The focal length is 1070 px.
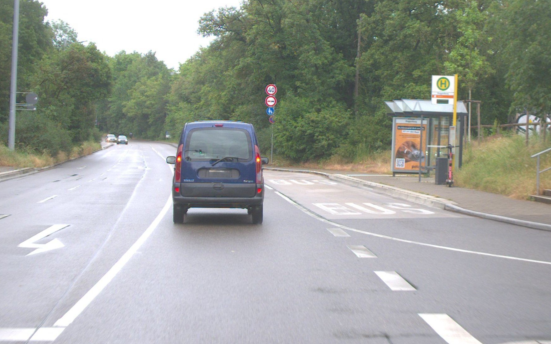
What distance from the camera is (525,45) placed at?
28.3 metres

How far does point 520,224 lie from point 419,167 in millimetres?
21015

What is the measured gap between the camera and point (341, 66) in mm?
56122

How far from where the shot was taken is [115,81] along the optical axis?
79.0 meters

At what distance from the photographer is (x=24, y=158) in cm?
4773

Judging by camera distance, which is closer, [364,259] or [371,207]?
[364,259]

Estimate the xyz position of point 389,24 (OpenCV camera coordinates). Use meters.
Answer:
(5.59, -7.20, 52.82)

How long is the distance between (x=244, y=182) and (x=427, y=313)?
8886 millimetres

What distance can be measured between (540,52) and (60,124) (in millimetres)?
34790

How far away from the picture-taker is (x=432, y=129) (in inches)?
1567

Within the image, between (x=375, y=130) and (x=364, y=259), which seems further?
(x=375, y=130)

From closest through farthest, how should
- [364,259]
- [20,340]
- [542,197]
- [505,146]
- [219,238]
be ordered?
[20,340], [364,259], [219,238], [542,197], [505,146]

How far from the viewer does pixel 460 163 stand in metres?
34.5

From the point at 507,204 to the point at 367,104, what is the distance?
1314 inches

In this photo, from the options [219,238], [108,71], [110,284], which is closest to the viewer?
[110,284]

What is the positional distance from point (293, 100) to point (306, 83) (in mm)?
3615

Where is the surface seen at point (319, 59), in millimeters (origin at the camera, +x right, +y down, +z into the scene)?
(2236, -5706, 54455)

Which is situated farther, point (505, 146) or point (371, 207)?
point (505, 146)

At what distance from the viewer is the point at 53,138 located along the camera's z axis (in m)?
55.1

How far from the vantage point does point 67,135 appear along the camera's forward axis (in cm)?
5748

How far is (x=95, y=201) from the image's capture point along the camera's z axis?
80.6ft

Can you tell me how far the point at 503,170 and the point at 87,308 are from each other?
23.3m

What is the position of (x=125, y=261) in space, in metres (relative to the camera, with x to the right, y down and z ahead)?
(-1.83, 1.08, 13.10)
